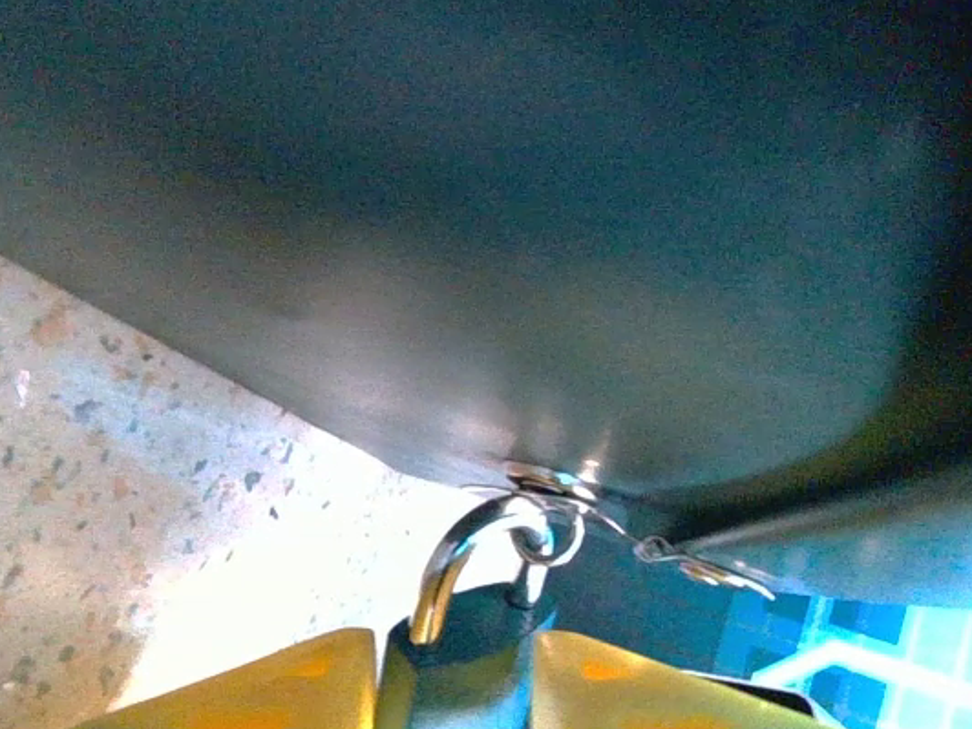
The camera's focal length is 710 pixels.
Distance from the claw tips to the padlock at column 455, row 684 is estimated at 0.3 inches.
